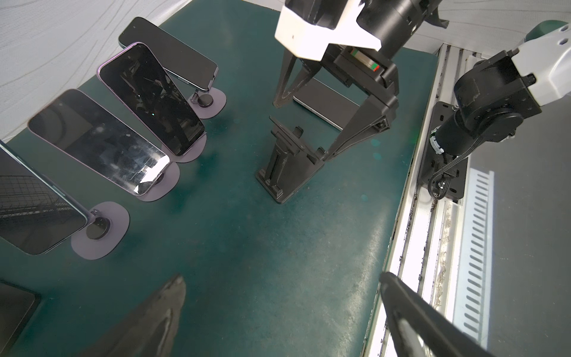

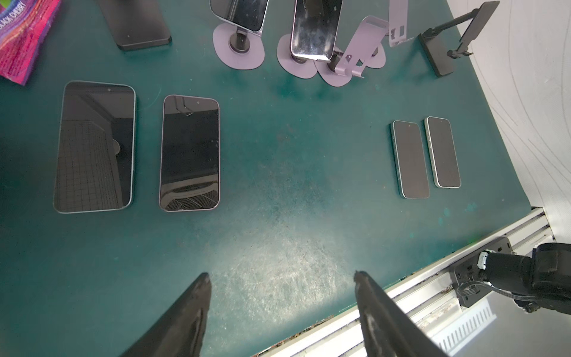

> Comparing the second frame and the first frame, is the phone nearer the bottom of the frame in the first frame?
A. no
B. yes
A
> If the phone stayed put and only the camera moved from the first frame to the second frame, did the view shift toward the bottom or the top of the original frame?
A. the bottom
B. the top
B
